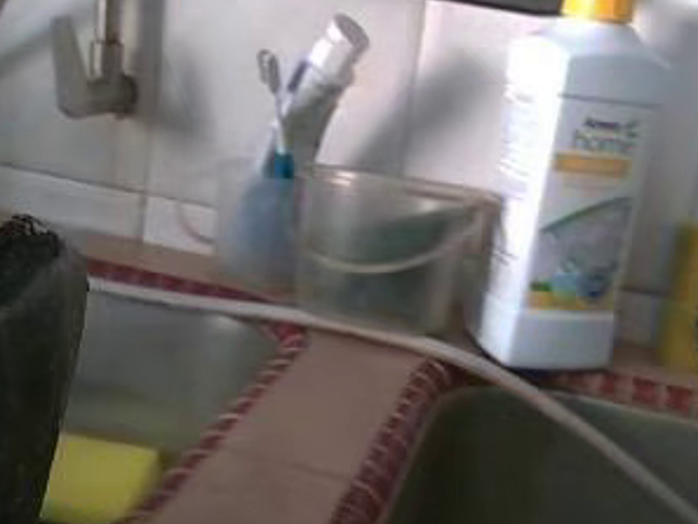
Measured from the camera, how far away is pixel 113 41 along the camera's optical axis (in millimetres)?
658

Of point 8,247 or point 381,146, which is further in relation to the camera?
point 381,146

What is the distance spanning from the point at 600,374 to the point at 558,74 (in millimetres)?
186

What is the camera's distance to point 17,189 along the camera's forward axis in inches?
28.98

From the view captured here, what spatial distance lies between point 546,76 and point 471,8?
0.116 meters

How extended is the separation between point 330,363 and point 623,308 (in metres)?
0.222

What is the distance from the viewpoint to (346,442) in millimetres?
445

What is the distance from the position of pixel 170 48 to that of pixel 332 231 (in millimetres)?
221

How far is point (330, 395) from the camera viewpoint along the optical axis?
1.619 feet

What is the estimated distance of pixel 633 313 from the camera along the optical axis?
64.0 centimetres

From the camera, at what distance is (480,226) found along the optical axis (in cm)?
56.8

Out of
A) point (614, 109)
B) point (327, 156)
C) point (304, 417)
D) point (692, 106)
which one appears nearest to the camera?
point (304, 417)

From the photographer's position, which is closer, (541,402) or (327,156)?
(541,402)

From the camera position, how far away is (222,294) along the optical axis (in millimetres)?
621

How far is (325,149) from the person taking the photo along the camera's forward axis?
2.179 feet

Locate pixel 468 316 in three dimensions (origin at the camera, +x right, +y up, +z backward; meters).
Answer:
(0.074, -0.033, -0.588)

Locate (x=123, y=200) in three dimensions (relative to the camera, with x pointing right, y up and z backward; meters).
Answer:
(-0.173, 0.048, -0.715)

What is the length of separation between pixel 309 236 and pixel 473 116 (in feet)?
0.502

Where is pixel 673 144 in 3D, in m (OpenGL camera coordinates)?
(0.208, 0.076, -0.606)

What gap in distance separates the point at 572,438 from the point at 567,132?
0.180 meters

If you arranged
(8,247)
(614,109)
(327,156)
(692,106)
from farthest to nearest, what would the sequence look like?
(327,156)
(692,106)
(614,109)
(8,247)

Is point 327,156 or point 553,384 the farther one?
point 327,156

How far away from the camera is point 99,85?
646 mm
